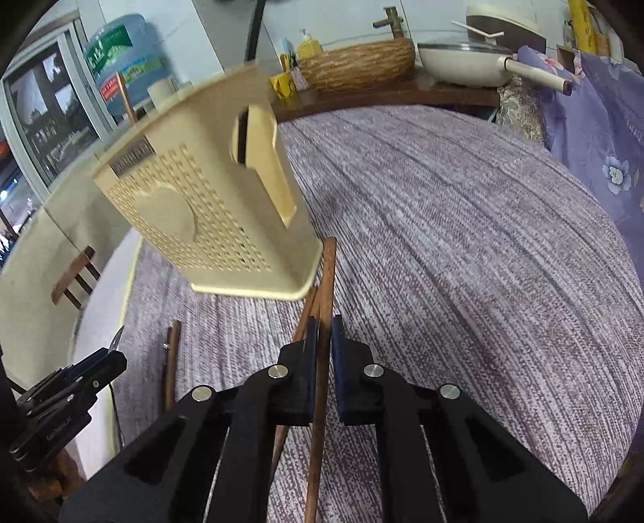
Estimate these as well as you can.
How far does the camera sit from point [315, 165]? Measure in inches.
About 12.3 inches

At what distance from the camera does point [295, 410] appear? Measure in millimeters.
About 61 millimeters

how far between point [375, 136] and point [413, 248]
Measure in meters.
About 0.227 meters

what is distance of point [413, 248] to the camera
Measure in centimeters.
About 18.3 centimeters

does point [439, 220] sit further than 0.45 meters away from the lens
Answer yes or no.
No

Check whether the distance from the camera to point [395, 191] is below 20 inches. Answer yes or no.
Yes

